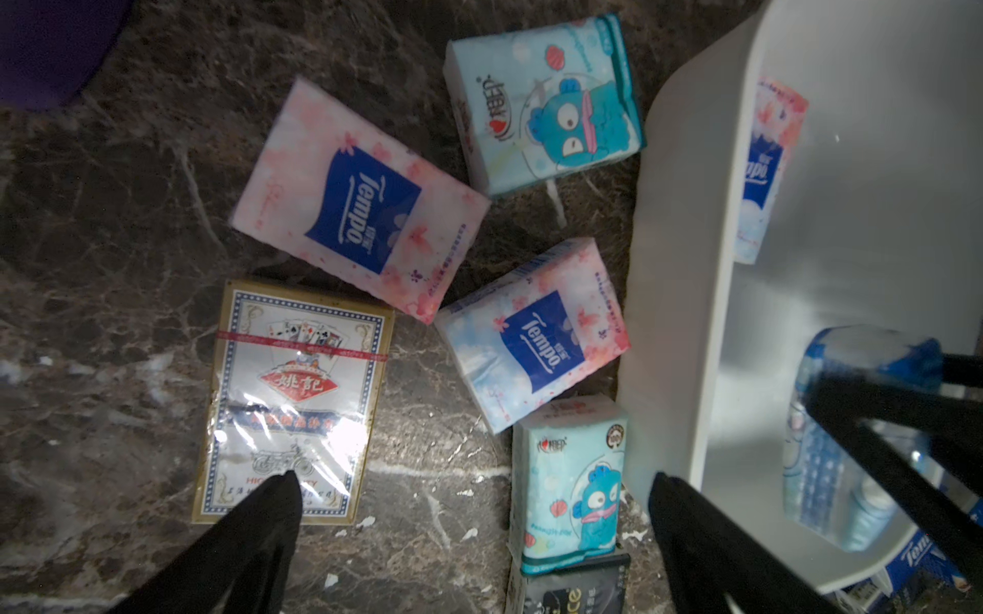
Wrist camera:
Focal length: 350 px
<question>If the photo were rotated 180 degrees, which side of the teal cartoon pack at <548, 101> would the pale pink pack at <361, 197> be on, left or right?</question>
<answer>Right</answer>
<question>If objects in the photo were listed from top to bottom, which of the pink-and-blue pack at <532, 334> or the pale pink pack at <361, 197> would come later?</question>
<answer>The pink-and-blue pack</answer>
